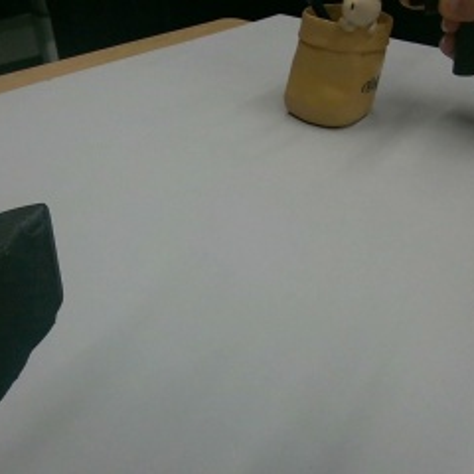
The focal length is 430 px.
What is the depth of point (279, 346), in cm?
18.4
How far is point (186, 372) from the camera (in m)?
0.172
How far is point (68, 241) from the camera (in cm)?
23.3
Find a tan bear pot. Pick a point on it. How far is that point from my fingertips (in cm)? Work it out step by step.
Where the fingertips would meet: at (279, 261), depth ~ 11.2 cm
Tan bear pot: at (338, 58), depth ~ 32.1 cm
Ahead = object depth - fingertip depth = 32.1 - 11.2 = 20.9 cm
Right of the fingertips ~ 6.4 cm
Down from the fingertips ~ -14.0 cm
Distance = sqrt(ahead**2 + right**2 + down**2) = sqrt(20.9**2 + 6.4**2 + (-14.0)**2) = 26.0 cm
